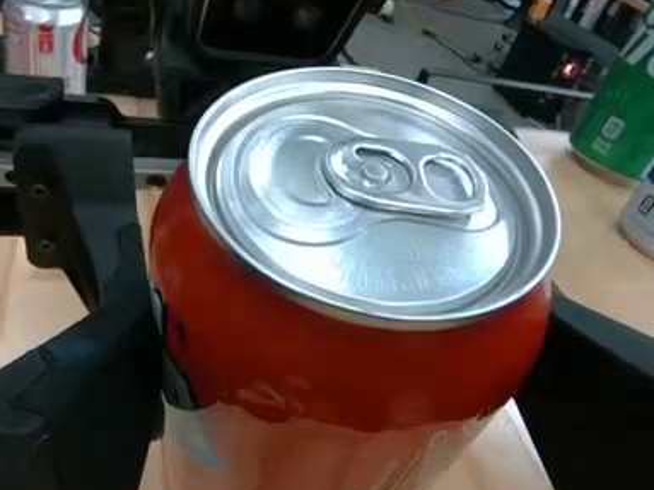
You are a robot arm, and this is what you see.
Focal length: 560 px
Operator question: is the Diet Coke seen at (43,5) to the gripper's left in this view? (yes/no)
Yes.
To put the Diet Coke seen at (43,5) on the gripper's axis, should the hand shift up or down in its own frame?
Up.
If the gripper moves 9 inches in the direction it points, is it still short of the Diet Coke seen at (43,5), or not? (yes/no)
Yes.
